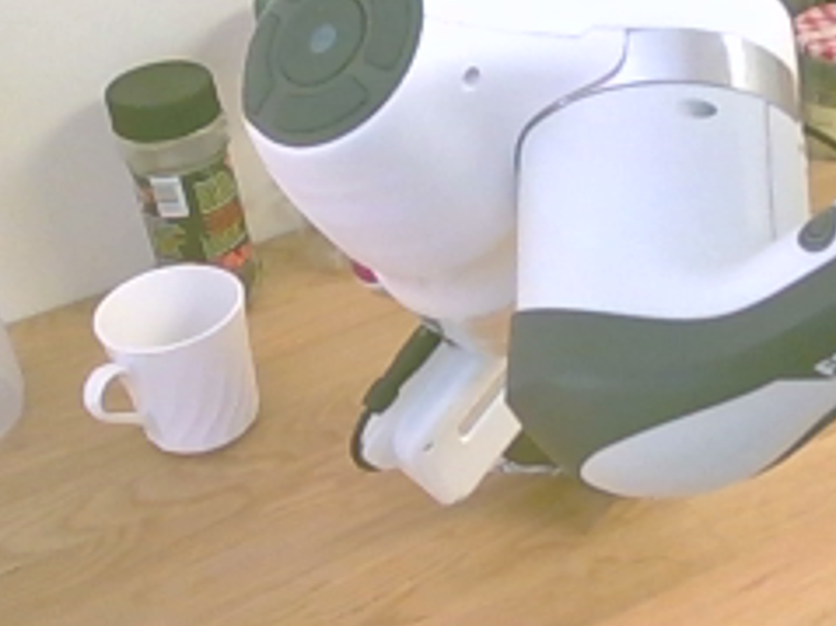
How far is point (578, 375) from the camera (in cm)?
39.3
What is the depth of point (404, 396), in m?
0.56
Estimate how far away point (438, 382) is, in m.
0.57
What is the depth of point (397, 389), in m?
0.56
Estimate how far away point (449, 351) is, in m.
0.57
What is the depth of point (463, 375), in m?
0.57
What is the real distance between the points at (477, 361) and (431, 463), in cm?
5.0
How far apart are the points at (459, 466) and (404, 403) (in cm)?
5.2
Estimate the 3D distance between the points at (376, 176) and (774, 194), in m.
0.12
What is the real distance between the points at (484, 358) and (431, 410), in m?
0.03
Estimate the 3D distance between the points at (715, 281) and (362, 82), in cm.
12.2
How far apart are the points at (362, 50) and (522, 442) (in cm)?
28.4
